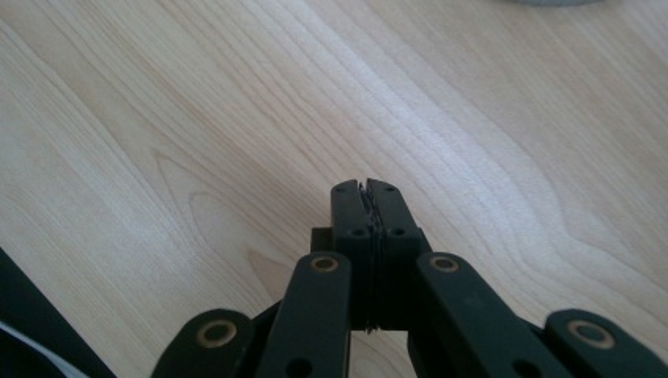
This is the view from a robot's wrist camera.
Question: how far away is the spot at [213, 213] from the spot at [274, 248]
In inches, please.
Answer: 1.5 inches

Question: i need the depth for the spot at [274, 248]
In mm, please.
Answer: 177 millimetres

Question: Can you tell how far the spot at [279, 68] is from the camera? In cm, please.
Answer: 17.6 centimetres

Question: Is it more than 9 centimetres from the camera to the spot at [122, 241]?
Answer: Yep

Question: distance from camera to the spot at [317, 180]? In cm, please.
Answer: 17.5 centimetres

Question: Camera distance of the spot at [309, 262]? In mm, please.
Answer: 74 millimetres

